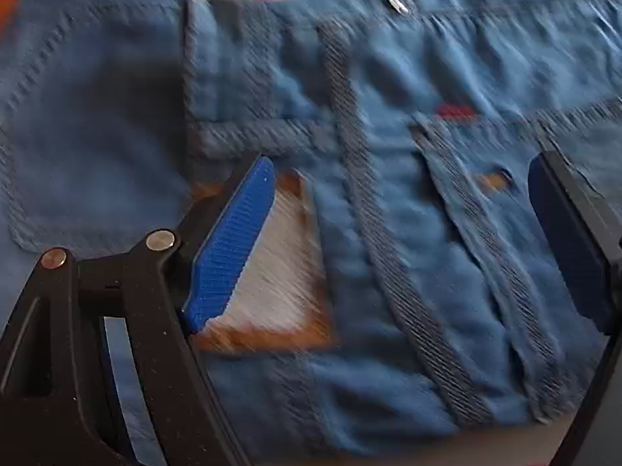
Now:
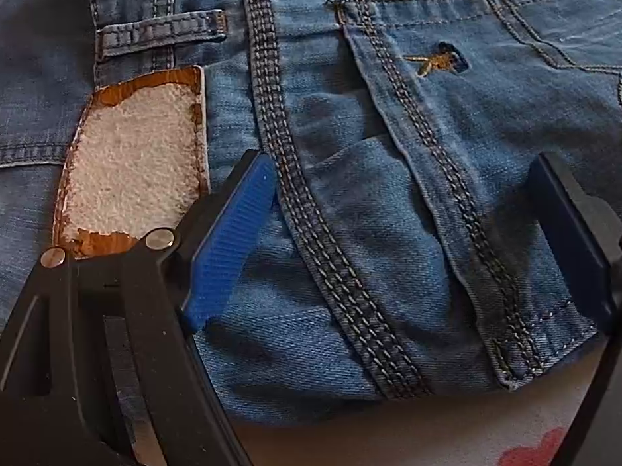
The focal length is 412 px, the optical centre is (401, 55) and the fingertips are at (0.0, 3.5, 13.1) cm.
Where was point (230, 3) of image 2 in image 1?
[322, 117]
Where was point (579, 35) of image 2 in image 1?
[599, 162]
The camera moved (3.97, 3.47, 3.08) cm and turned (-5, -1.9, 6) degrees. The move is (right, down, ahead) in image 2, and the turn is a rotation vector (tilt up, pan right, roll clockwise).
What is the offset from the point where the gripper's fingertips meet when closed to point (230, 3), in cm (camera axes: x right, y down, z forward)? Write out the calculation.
Match in image 1: (322, 117)
Lens distortion: too large to triangulate
Estimated depth ≈ 14.6 cm
Right of the camera ≈ -6.5 cm
Down from the camera ≈ -2.0 cm
From the fingertips = (right, down, depth) - fingertips = (-6.5, -2.0, 14.6) - (0.0, 3.5, 13.1) = (-6.5, -5.5, 1.5) cm
Between the fingers? no
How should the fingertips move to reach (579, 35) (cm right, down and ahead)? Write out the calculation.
Match in image 1: (599, 162)
Lens distortion: too large to triangulate
Estimated depth ≈ 15.9 cm
Right of the camera ≈ 7.3 cm
Down from the camera ≈ -0.8 cm
From the fingertips = (right, down, depth) - fingertips = (7.3, -0.8, 15.9) - (0.0, 3.5, 13.1) = (7.3, -4.3, 2.8) cm
Between the fingers? no
